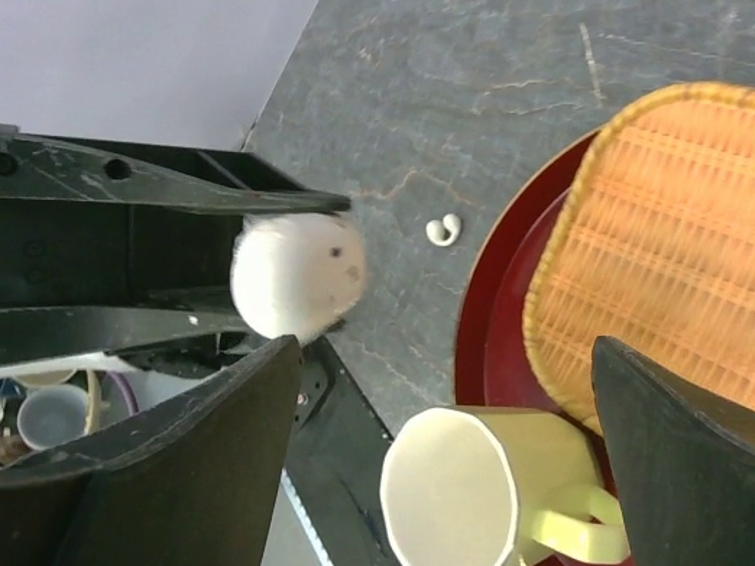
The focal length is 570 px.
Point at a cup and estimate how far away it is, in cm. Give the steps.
Location: (450, 485)
Opposite edges: (383, 515), (598, 469)
Apparent span = sqrt((598 - 383)^2 + (515 - 469)^2) = 220 px
Actual span ≈ 11.7 cm
Distance from the camera = focal length * actual span / apparent span = 570 * 11.7 / 220 = 30.3 cm
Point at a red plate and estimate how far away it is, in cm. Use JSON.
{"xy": [495, 377], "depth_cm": 38.7}
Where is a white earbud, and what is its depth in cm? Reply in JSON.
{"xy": [444, 232], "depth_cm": 44.2}
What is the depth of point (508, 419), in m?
0.27
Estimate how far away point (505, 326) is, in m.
0.39
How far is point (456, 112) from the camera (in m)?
0.46
